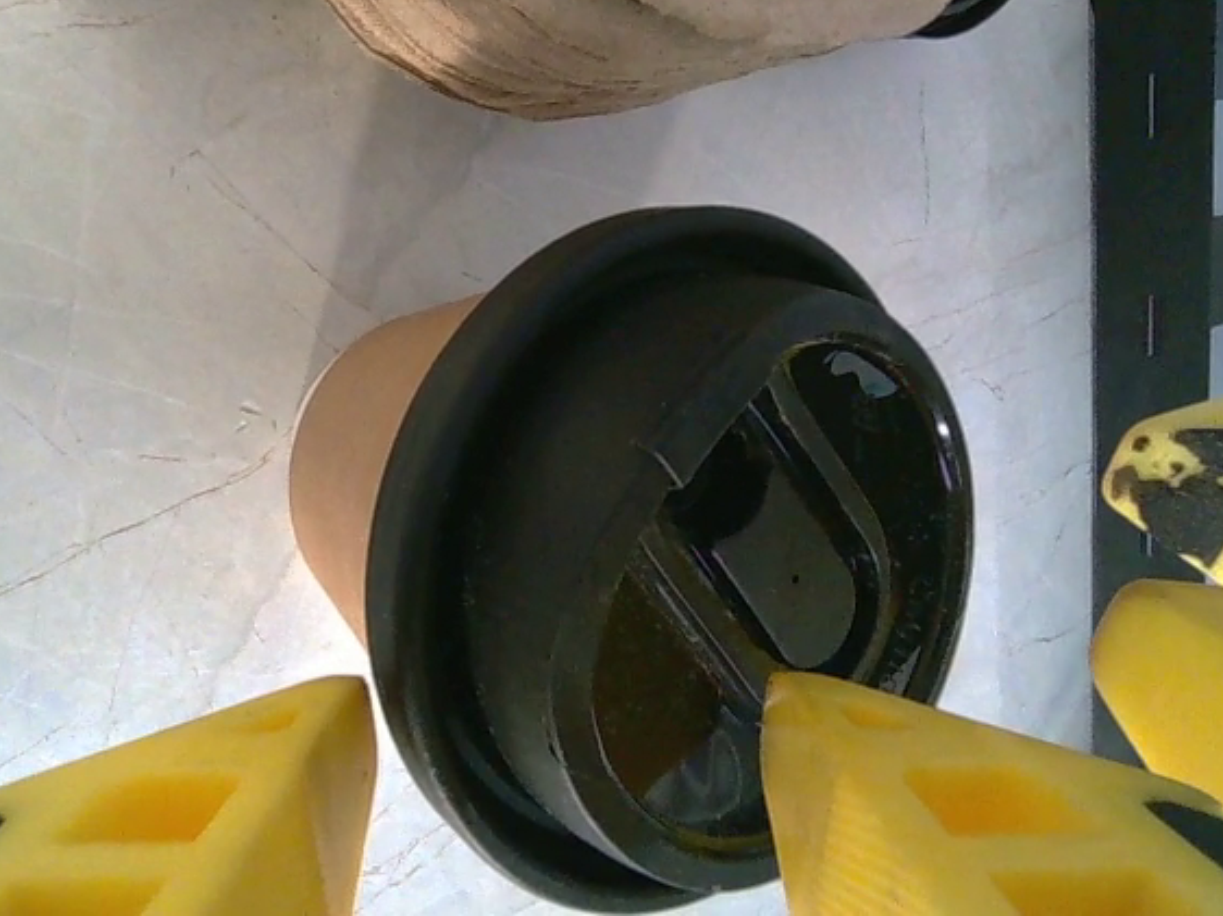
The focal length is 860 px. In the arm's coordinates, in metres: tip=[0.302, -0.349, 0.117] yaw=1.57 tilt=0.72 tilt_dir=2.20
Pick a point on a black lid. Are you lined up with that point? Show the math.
Black lid: at (675, 479)
Going straight down, the gripper lands at: (567, 720)
Gap right in the picture ~ 0.005 m
Gap up in the picture ~ 0.027 m
Picture right, in the arm's axes = (cos(yaw), sin(yaw)) = (cos(1.57), sin(1.57)) = (0.001, 1.000)
Picture up, in the arm's axes = (-sin(yaw), cos(yaw)) = (-1.000, 0.001)
Move = gap right * picture right + gap up * picture up = 0.005 * (0.001, 1.000) + 0.027 * (-1.000, 0.001) = (-0.027, 0.005) m
Goal = tip + move = (0.302, -0.349) + (-0.027, 0.005) = (0.275, -0.344) m
Length of the move = sqrt((-0.027)**2 + 0.005**2) = 0.027 m
Lined up (within 0.02 m)? 0.027 >= 0.02, so no
